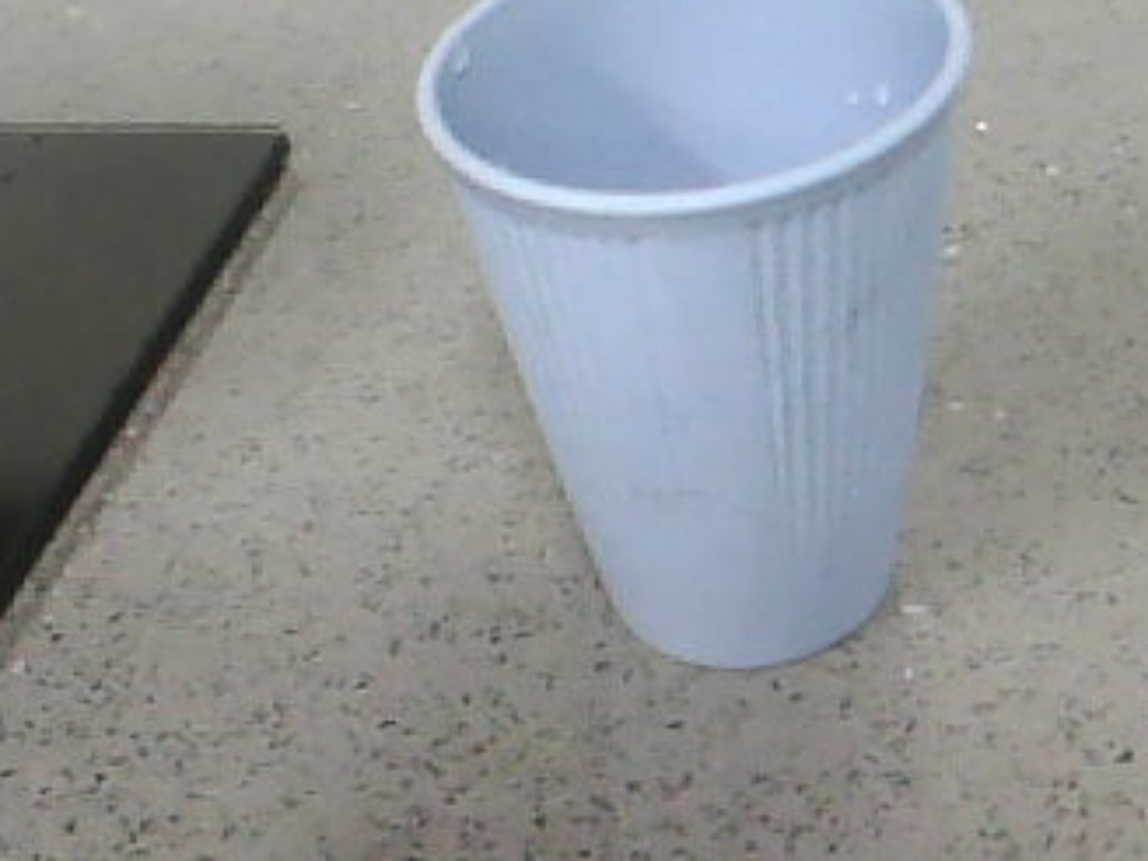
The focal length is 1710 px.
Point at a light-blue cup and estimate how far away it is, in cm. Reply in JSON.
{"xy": [684, 127], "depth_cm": 30.5}
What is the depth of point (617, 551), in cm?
29.9
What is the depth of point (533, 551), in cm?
34.4
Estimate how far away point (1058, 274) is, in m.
0.390
